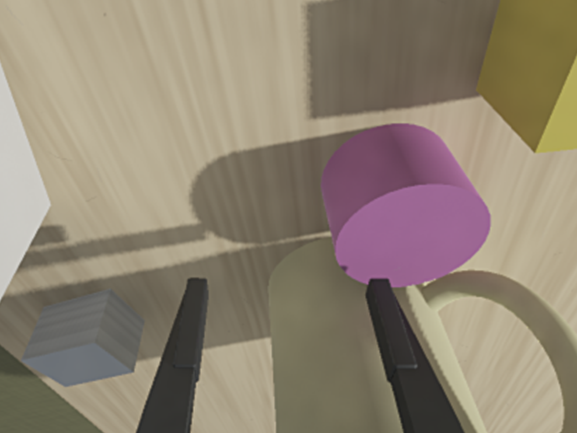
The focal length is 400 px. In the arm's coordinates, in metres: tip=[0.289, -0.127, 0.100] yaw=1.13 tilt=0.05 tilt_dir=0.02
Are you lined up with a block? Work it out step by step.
Block: at (553, 53)
Going straight down, the gripper lands at: (279, 205)
Gap right in the image ≈ 0.058 m
Gap up in the image ≈ 0.070 m
Image right, in the arm's axes = (cos(yaw), sin(yaw)) = (cos(1.13), sin(1.13)) = (0.427, 0.904)
Image up, in the arm's axes = (-sin(yaw), cos(yaw)) = (-0.904, 0.427)
Move = gap right · image right + gap up · image up = 0.058 · (0.427, 0.904) + 0.070 · (-0.904, 0.427) = (-0.039, 0.082) m
Goal = tip + move = (0.289, -0.127) + (-0.039, 0.082) = (0.250, -0.045) m
Distance to move = √((-0.039)² + 0.082²) = 0.091 m
Lined up (within 0.02 m)? 0.091 ≥ 0.02, so no
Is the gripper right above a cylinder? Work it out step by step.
Cylinder: at (401, 206)
Going straight down, the gripper lands at: (279, 205)
Gap right in the image ≈ 0.032 m
Gap up in the image ≈ 0.027 m
Image right, in the arm's axes = (cos(yaw), sin(yaw)) = (cos(1.13), sin(1.13)) = (0.427, 0.904)
Image up, in the arm's axes = (-sin(yaw), cos(yaw)) = (-0.904, 0.427)
Move = gap right · image right + gap up · image up = 0.032 · (0.427, 0.904) + 0.027 · (-0.904, 0.427) = (-0.011, 0.040) m
Goal = tip + move = (0.289, -0.127) + (-0.011, 0.040) = (0.278, -0.087) m
Distance to move = √((-0.011)² + 0.040²) = 0.041 m
Lined up (within 0.02 m)? 0.041 ≥ 0.02, so no
